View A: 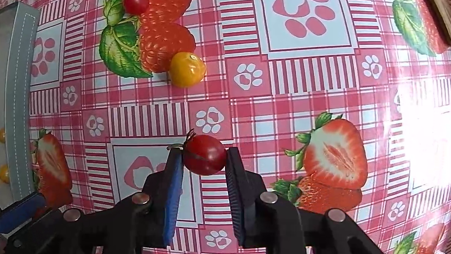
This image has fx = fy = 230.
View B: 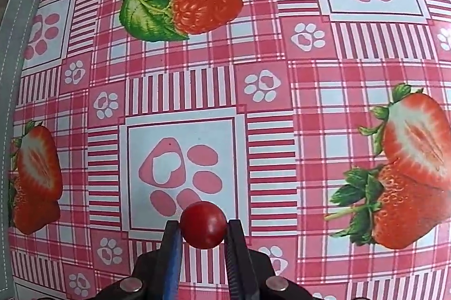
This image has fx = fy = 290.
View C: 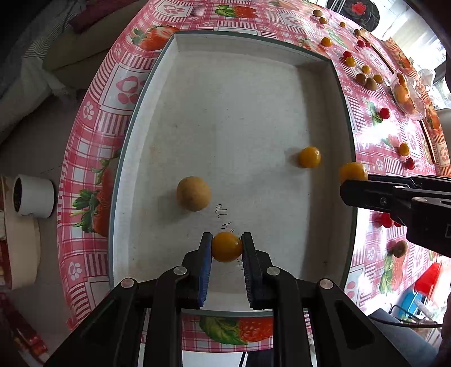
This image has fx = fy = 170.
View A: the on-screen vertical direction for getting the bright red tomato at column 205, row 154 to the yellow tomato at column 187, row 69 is up
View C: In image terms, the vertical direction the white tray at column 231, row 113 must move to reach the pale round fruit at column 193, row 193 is down.
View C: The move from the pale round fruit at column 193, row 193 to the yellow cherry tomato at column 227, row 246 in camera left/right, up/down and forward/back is 2.5 cm right, 3.5 cm down and 1.6 cm back.
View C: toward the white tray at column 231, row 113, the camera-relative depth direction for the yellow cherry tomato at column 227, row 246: farther
